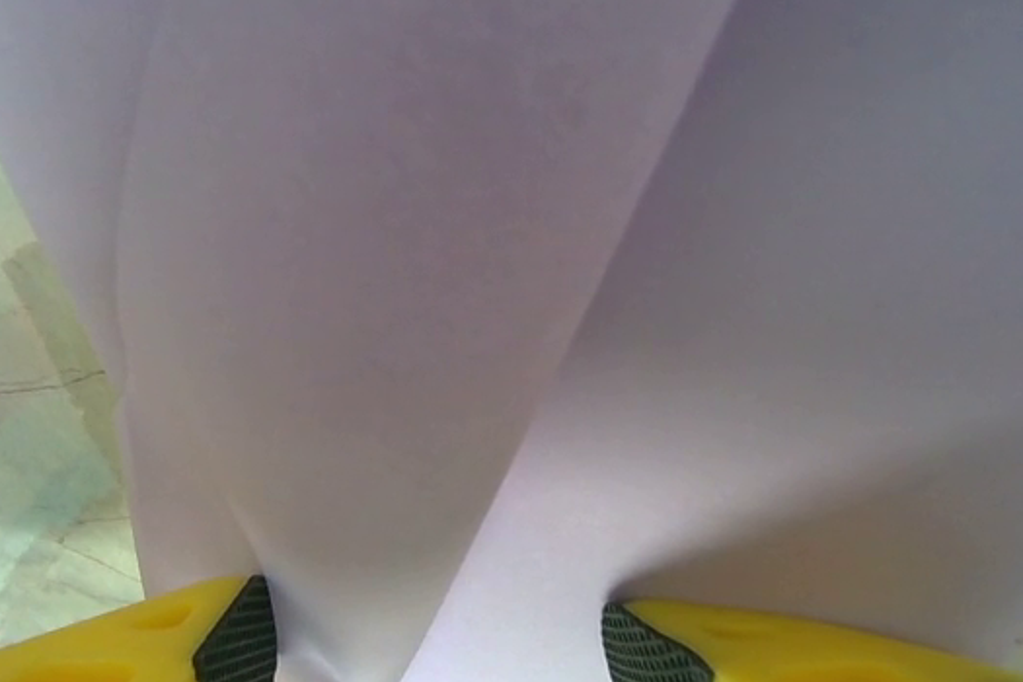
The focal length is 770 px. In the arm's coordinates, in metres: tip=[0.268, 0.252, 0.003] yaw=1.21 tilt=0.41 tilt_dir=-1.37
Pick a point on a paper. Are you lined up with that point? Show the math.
Paper: at (361, 104)
Going straight down, the gripper lands at: (453, 614)
Gap right in the image ≈ -0.007 m
Gap up in the image ≈ 0.063 m
Image right, in the arm's axes = (cos(yaw), sin(yaw)) = (cos(1.21), sin(1.21)) = (0.353, 0.936)
Image up, in the arm's axes = (-sin(yaw), cos(yaw)) = (-0.936, 0.353)
Move = gap right · image right + gap up · image up = -0.007 · (0.353, 0.936) + 0.063 · (-0.936, 0.353) = (-0.061, 0.016) m
New position = tip + move = (0.268, 0.252) + (-0.061, 0.016) = (0.207, 0.268) m
Length of the move = √((-0.061)² + 0.016²) = 0.063 m
Lined up (within 0.02 m)? 0.063 ≥ 0.02, so no
